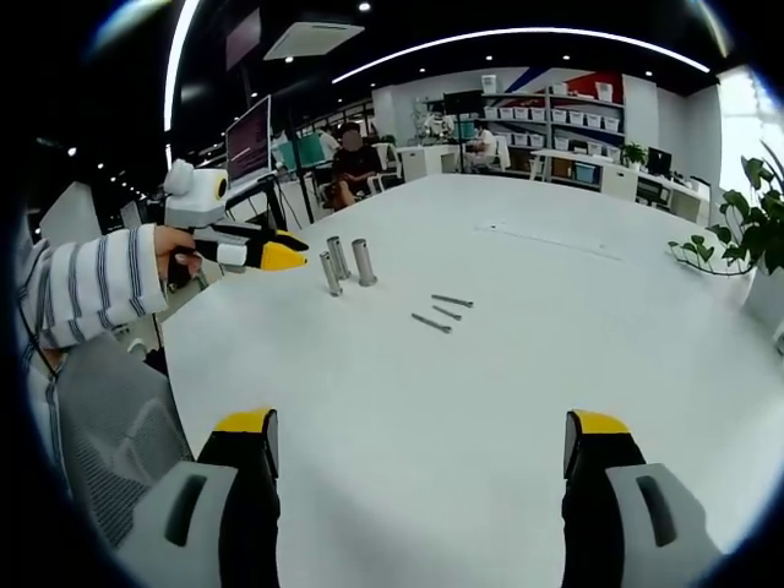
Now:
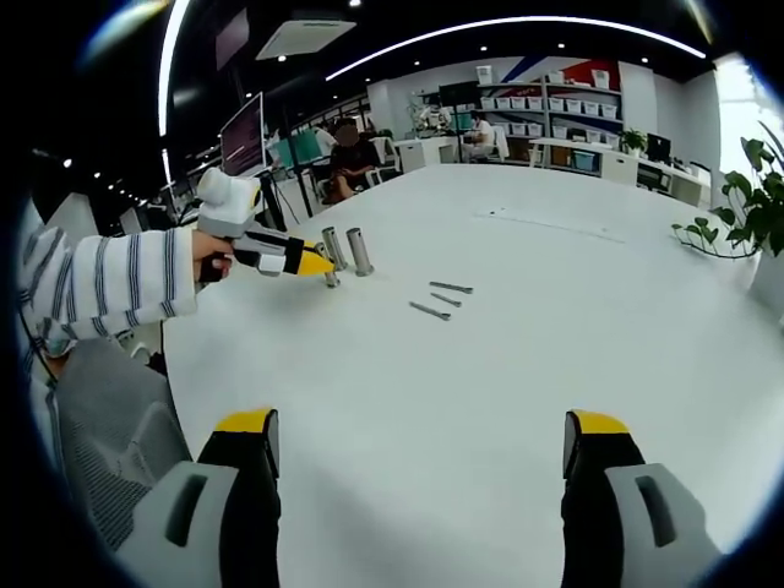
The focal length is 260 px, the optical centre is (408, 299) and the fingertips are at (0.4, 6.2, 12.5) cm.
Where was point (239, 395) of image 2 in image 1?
[239, 396]
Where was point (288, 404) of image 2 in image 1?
[287, 407]
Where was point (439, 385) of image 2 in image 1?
[439, 395]
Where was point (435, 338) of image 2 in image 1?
[436, 351]
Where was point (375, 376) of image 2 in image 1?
[377, 385]
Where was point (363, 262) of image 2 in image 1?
[366, 272]
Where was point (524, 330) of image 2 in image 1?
[523, 344]
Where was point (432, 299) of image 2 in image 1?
[434, 312]
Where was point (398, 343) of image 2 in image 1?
[400, 354]
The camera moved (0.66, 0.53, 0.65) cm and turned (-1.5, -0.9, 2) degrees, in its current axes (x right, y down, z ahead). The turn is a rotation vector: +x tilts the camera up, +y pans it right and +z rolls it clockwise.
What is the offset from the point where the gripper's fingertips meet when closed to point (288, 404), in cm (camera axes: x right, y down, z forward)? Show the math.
Same point in image 1: (287, 407)
Lens distortion: too large to triangulate
Estimated depth: about 20.0 cm
Right of the camera: about -10.8 cm
Down from the camera: about 9.4 cm
Offset = (right, down, depth) - fingertips = (-10.8, 9.4, 20.0) - (0.4, 6.2, 12.5) = (-11.2, 3.2, 7.5) cm
If I closed now, would that point be between the fingertips? no
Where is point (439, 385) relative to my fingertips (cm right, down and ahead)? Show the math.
Same point in image 1: (439, 395)
Lens distortion: small
Without the rotation = (439, 395) rotated by (1.5, 0.9, -2) degrees = (446, 386)
Disparity in x = 446 - 439 = 7 px, too small to triangulate
Estimated depth: about 19.7 cm
Right of the camera: about 2.4 cm
Down from the camera: about 6.8 cm
Offset = (right, down, depth) - fingertips = (2.4, 6.8, 19.7) - (0.4, 6.2, 12.5) = (2.0, 0.6, 7.2) cm
If I closed now, would that point be between the fingertips? no
